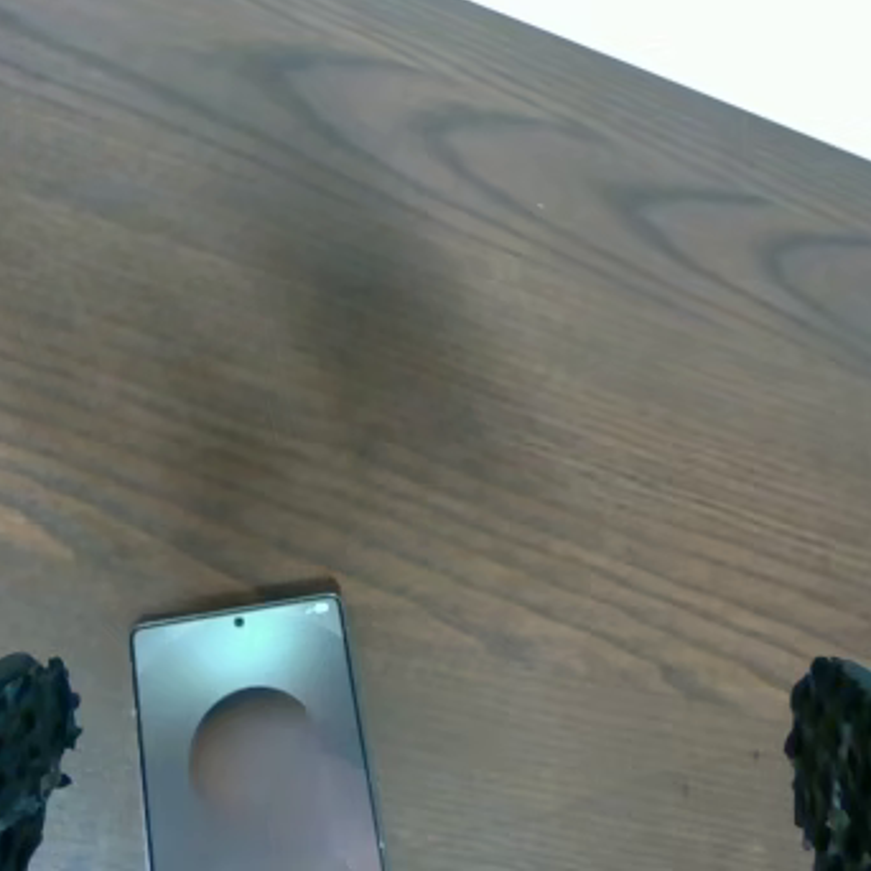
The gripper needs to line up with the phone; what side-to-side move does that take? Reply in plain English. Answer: It comes to 5.9 centimeters to the left.
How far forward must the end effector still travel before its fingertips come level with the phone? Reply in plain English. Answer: I'd say 12.5 centimeters.
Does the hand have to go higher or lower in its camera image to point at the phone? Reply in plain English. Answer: Move the hand down.
